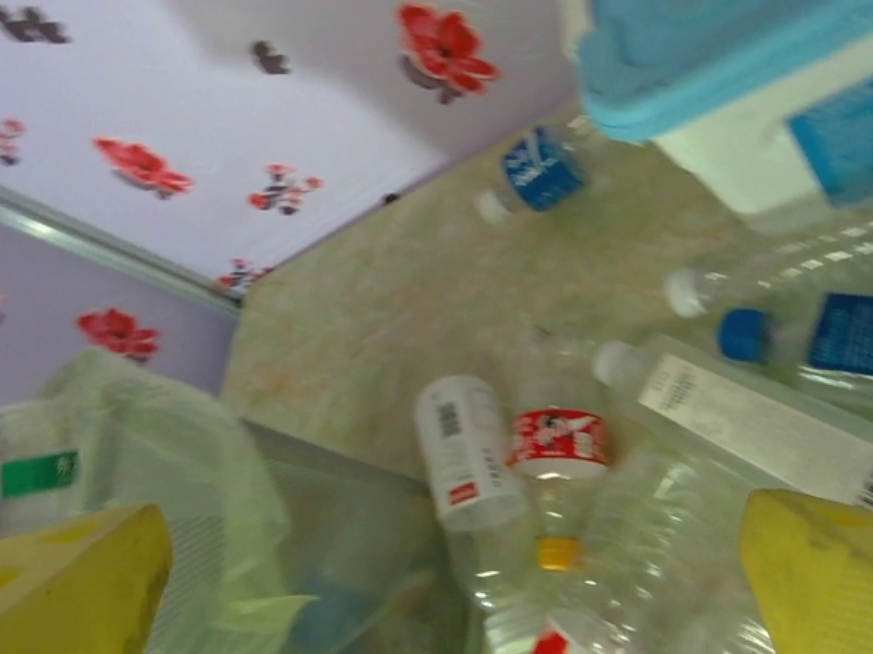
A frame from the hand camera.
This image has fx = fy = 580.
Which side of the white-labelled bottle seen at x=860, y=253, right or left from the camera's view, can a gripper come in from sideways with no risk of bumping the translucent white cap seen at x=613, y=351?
right
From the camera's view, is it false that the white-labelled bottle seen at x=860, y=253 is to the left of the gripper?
yes
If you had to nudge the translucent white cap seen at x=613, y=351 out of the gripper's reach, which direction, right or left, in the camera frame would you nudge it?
right
